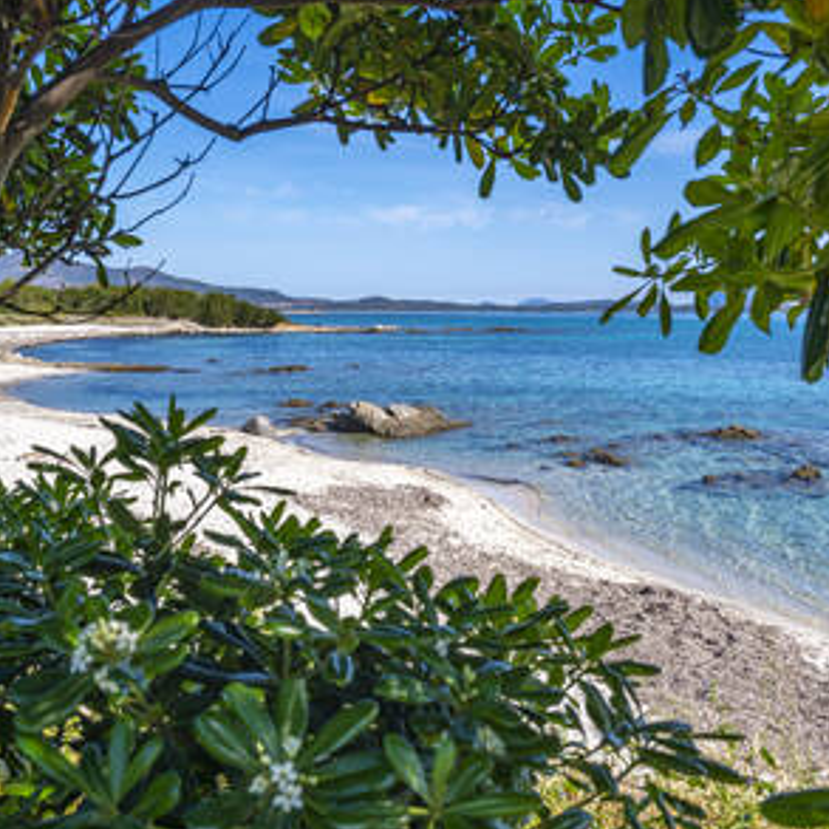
Q1. Find the distance between the tree branch at (x=281, y=120) and the camera.
A1. 9.7 feet.

Q2. Quick one: the spot at (x=742, y=270) or the spot at (x=572, y=148), which is farther out from the camera?
A2. The spot at (x=572, y=148).

Q3. Which is the more distant of the spot at (x=309, y=765) and the spot at (x=507, y=100)?
A3. The spot at (x=507, y=100).

Q4. what is distance between the spot at (x=309, y=765) and the tree branch at (x=281, y=120)
A4. 7.4 feet.

